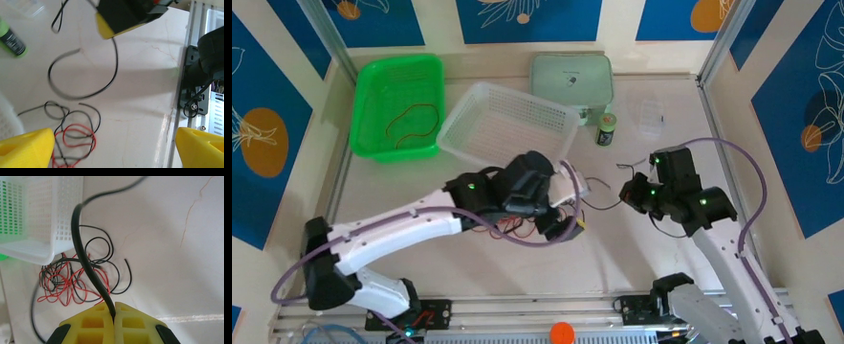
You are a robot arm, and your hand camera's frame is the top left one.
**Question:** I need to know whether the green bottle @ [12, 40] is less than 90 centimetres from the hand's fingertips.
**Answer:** Yep

